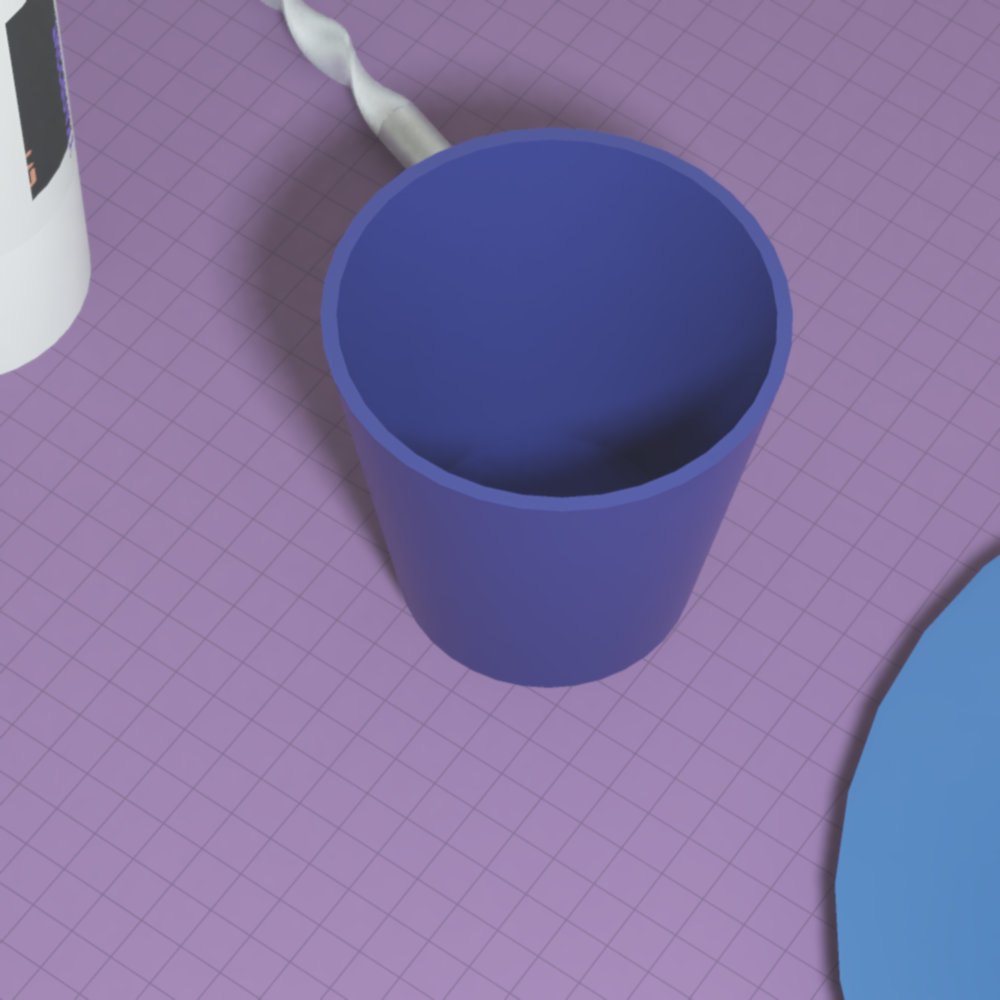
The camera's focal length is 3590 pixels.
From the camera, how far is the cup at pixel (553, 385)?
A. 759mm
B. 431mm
A

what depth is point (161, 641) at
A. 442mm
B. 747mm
B

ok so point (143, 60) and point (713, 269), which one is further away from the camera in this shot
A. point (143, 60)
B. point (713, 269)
A

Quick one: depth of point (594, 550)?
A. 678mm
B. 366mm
A

